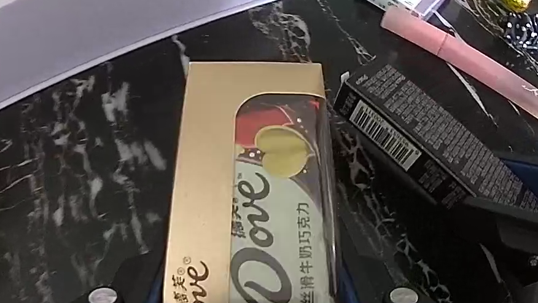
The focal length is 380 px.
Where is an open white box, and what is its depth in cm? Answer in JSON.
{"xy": [104, 31], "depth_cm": 18.3}
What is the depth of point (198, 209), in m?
0.094
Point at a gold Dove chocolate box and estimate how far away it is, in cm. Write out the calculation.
Pixel: (251, 222)
Edges: (168, 227), (337, 232)
Span in the image = sqrt((337 - 168)^2 + (232 - 227)^2) = 169 px
Physical span ≈ 4.3 cm
Distance = focal length * physical span / span in the image = 380 * 4.3 / 169 = 9.7 cm
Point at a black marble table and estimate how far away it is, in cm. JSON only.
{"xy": [36, 179], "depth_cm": 15.5}
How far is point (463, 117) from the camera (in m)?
0.184
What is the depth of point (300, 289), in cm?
8.4
